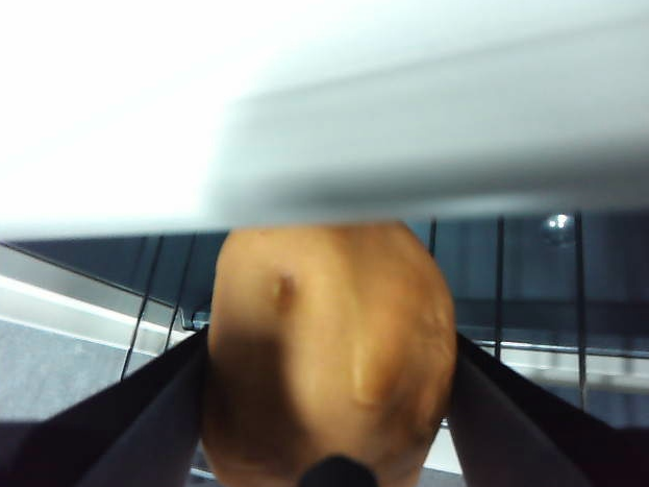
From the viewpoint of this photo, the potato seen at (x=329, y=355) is 8.9 centimeters away.
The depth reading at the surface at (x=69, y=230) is 8.5 centimeters.
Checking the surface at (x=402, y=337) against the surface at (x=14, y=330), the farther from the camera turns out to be the surface at (x=14, y=330).
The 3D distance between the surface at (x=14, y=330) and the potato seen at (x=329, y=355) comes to 40.5 centimeters.
